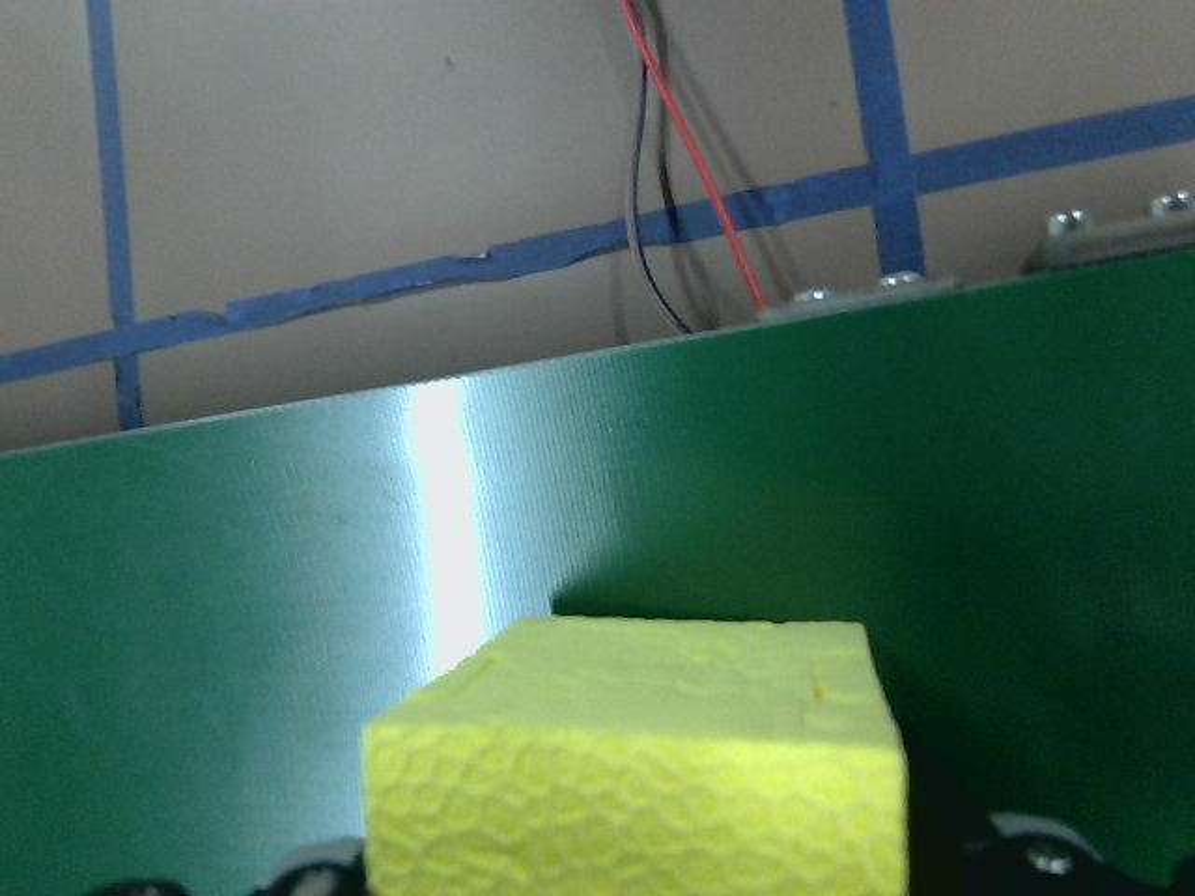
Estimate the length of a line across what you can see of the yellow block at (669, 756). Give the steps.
Real size ≈ 6.2 cm
Opposite edges: (365, 756), (902, 756)
Size in pixels = 902 - 365 = 537 px
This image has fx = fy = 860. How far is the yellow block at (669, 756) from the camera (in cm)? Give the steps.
Depth = focal length × real size / size in pixels = 860 × 6.2 / 537 = 9.9 cm
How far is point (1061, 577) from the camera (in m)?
0.142
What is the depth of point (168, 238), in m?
0.256
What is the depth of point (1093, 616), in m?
0.141
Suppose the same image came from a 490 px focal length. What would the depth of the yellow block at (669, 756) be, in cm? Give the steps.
Depth = focal length × real size / size in pixels = 490 × 6.2 / 537 = 5.7 cm
